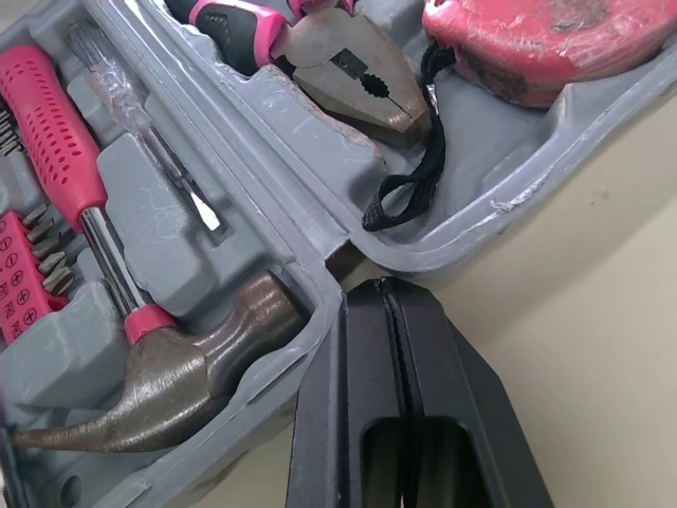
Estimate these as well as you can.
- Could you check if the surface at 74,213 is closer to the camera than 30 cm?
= Yes.
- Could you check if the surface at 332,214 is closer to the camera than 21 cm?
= Yes.
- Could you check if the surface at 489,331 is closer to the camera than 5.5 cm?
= No.
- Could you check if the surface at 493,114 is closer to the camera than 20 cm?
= Yes.
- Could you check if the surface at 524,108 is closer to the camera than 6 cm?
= No.
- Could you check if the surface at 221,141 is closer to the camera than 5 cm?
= No.
